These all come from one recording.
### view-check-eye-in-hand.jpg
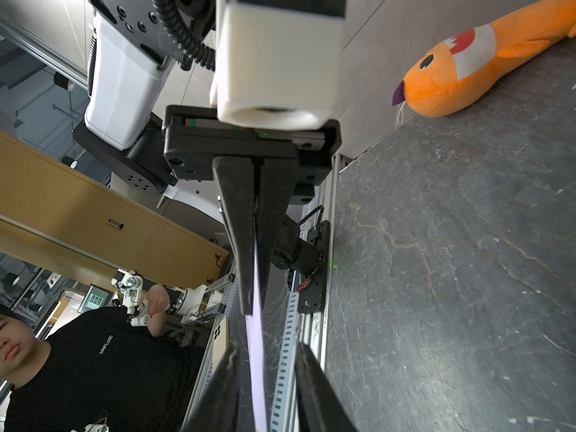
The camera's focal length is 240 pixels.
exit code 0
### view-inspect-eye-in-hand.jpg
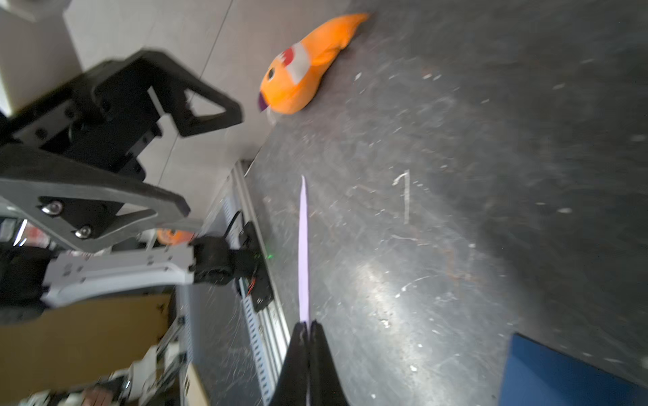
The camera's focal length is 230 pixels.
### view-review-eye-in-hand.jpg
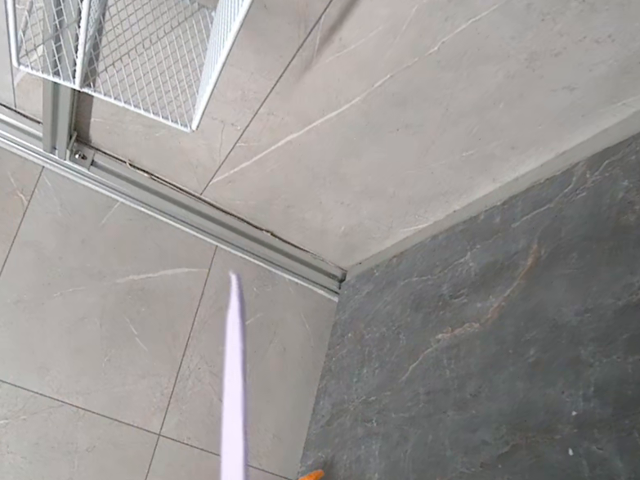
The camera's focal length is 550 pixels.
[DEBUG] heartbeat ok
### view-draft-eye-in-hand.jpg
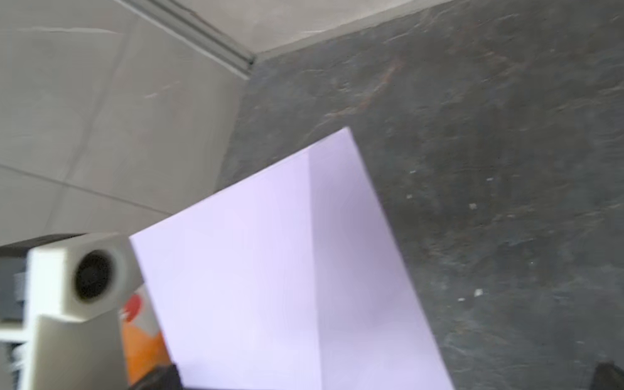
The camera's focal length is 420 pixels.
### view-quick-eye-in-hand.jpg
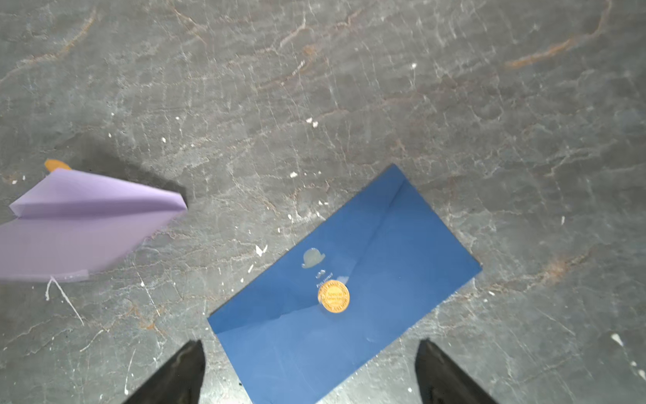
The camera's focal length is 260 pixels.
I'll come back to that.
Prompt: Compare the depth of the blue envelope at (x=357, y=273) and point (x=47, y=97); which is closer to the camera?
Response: the blue envelope at (x=357, y=273)

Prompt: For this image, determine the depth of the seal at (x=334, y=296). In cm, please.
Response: 22.8 cm

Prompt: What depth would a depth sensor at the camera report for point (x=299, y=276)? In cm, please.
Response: 23.5 cm

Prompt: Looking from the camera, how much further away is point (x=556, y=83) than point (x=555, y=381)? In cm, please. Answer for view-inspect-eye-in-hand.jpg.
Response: 2.9 cm

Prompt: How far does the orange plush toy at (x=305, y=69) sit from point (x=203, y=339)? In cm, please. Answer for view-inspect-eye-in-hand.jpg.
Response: 71.8 cm

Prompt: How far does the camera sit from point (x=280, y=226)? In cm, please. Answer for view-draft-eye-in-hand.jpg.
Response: 15.9 cm

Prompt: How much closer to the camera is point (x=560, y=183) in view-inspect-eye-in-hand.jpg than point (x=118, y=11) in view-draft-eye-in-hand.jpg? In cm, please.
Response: 46.8 cm

